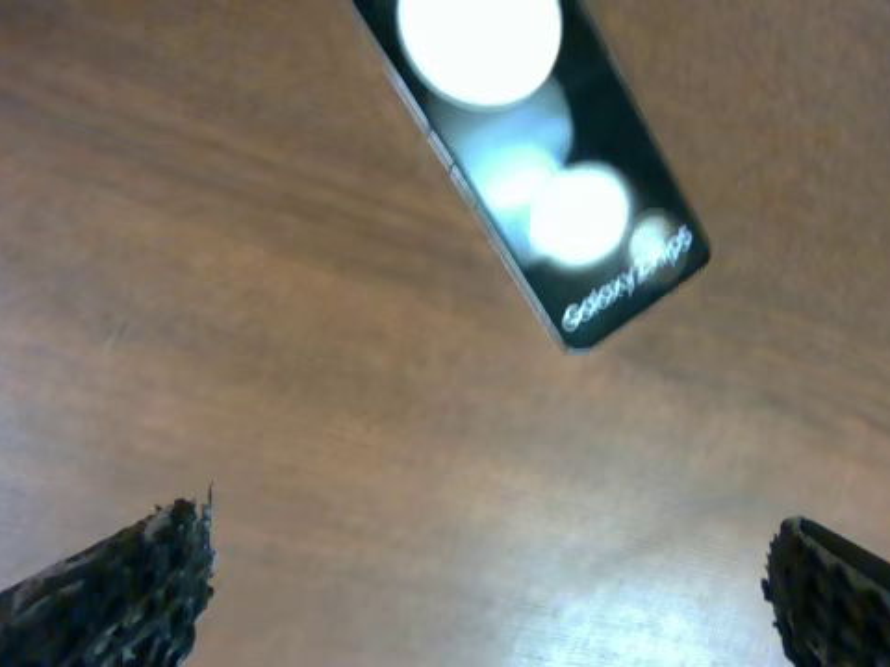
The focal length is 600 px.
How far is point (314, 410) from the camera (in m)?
0.212
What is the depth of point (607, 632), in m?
0.248
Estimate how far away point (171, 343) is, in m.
0.199
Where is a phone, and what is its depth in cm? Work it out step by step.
Position in the image: (507, 80)
Opposite edges: (456, 184), (623, 84)
Size in the image = √((623 − 456)² + (184 − 84)²) = 195 px
Actual size ≈ 7.4 cm
Distance = focal length × actual size / size in the image = 600 × 7.4 / 195 = 22.8 cm
